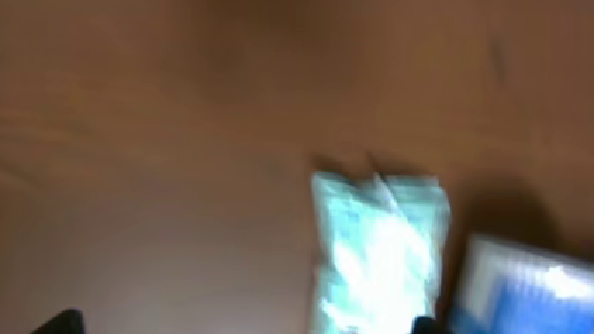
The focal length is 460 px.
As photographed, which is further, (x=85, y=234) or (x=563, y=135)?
(x=563, y=135)

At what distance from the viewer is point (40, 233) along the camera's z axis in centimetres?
29.3

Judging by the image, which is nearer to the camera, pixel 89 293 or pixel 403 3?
pixel 89 293

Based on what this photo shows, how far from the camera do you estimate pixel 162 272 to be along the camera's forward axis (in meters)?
0.31

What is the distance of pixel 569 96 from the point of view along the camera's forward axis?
0.36m

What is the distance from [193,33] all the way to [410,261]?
0.717ft

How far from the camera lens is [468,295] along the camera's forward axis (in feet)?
1.02

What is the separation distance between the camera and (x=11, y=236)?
0.29 m

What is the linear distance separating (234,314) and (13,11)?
0.847 feet

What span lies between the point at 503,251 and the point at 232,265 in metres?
0.17

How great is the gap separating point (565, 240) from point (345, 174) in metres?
0.17

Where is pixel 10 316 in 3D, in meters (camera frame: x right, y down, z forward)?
(-0.193, 0.101, 0.286)

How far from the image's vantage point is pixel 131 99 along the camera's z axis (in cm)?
30.8

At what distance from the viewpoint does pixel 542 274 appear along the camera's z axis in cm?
27.4

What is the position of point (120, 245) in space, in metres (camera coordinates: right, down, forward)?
(-0.121, 0.054, 0.302)

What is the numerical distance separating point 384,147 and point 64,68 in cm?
23.1

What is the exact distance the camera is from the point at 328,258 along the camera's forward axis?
12.53 inches

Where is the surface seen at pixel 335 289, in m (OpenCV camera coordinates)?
(0.025, 0.081, 0.304)

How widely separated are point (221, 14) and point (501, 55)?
0.21 metres

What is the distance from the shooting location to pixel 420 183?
0.34m

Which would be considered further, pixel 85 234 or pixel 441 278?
pixel 441 278
